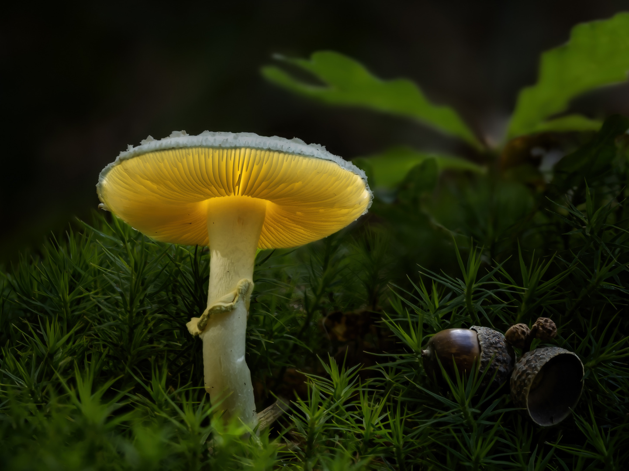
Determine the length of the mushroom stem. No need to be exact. Roughly 0.05 meters at its longest.
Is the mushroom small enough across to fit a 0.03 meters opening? no
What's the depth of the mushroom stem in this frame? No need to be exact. The mushroom stem sits about 0.13 meters away.
